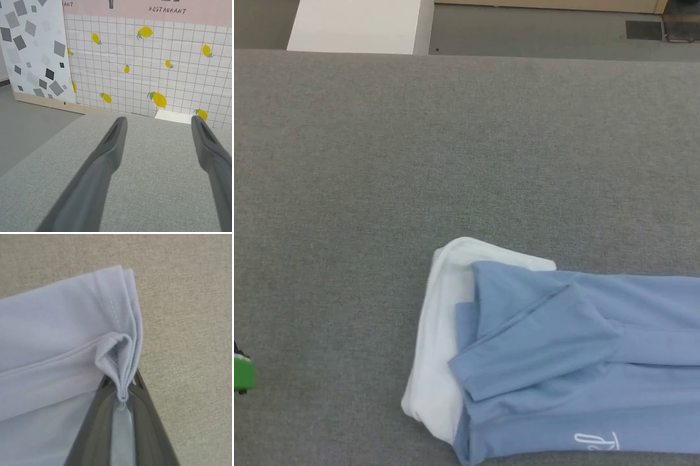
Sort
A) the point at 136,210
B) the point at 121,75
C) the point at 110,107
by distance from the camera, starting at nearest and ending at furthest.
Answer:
the point at 136,210, the point at 121,75, the point at 110,107

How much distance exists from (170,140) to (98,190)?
30.6 cm

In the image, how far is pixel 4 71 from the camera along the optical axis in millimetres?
1753

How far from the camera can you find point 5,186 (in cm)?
30.4

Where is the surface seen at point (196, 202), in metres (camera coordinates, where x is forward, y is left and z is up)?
(0.217, -0.113, -0.124)

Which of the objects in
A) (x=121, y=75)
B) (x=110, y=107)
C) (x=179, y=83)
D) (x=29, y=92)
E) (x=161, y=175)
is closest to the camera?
(x=161, y=175)

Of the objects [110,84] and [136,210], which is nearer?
[136,210]

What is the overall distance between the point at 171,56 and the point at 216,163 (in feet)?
2.741

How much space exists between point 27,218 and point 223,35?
89.0 cm

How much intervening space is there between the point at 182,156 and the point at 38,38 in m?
1.139

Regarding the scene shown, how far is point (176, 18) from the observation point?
0.709 m

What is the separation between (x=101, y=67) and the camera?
999mm

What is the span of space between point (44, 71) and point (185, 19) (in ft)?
3.120

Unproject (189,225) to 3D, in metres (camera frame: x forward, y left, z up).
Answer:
(0.194, -0.091, -0.140)

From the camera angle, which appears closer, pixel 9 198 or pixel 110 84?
pixel 9 198

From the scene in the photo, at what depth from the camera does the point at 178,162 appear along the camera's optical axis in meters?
0.287

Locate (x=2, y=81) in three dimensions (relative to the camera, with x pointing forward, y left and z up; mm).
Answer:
(1789, 1070, 330)

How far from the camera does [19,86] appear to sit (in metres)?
1.391

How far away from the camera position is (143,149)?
0.330m

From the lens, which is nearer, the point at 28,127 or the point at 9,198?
the point at 9,198

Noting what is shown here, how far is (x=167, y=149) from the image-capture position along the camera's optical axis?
0.323 m

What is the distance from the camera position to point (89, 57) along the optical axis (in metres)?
1.001

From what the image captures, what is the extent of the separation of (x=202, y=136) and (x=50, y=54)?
1.188 metres
